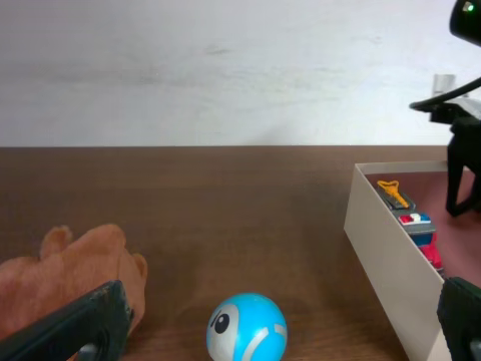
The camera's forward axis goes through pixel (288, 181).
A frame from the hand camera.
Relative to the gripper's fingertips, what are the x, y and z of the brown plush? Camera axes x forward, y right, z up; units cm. [12.8, -17.6, -3.9]
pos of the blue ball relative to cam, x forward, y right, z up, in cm [22.1, -2.7, -9.8]
